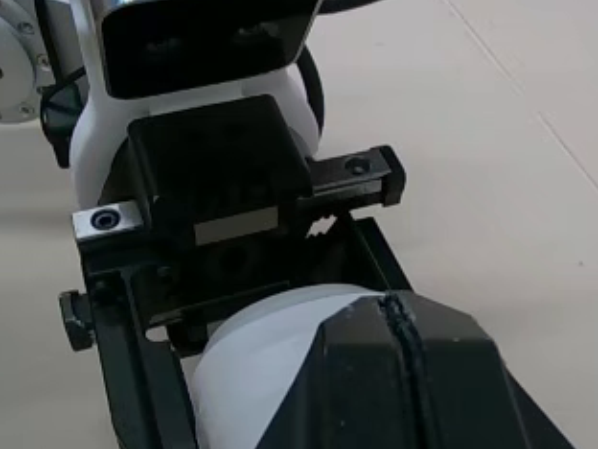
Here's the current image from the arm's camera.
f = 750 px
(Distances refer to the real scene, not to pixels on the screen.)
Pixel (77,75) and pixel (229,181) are 7.7 cm apart.
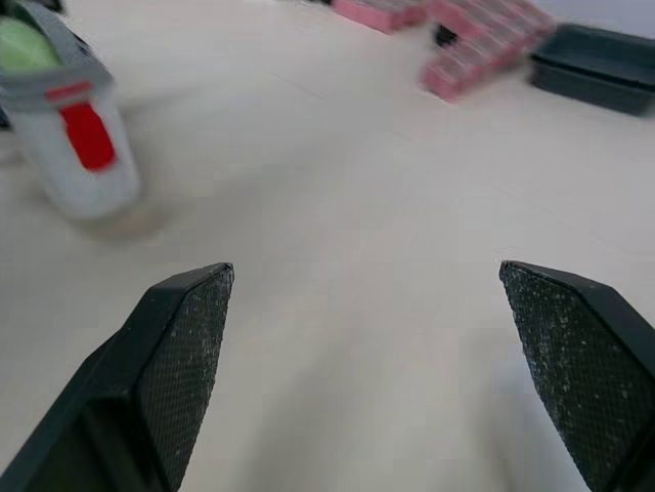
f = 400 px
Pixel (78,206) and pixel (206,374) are 18.1 cm apart.
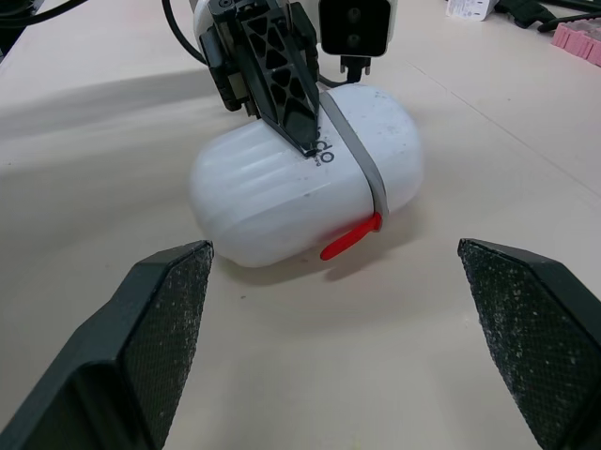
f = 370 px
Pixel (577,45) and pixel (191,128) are 38.4 cm apart.
